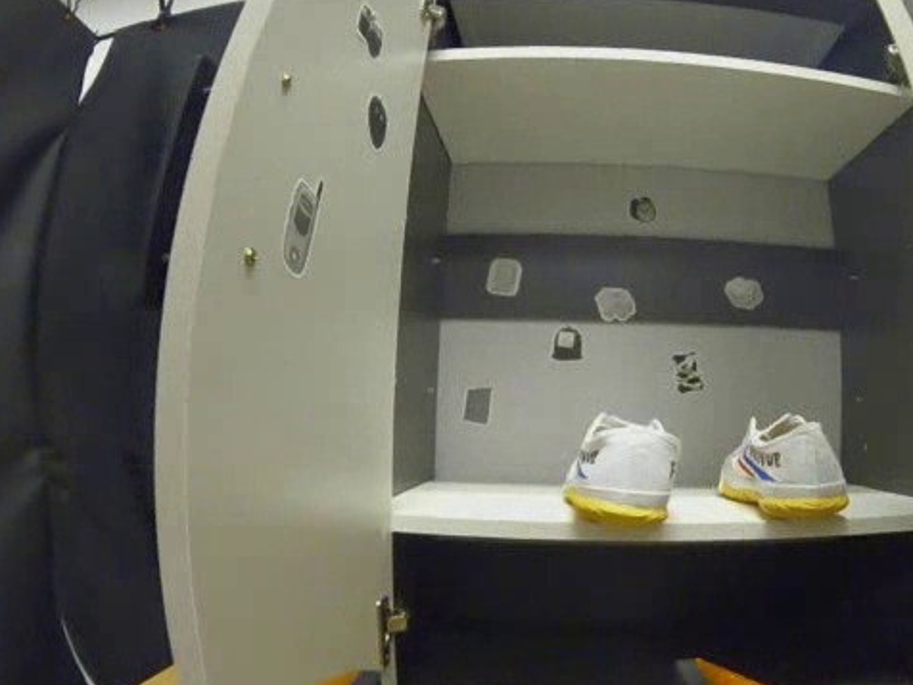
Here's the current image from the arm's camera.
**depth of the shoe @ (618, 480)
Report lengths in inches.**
The estimated depth of the shoe @ (618, 480) from the camera is 16.4 inches.

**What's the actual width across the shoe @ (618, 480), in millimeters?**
The real width of the shoe @ (618, 480) is roughly 70 millimeters.

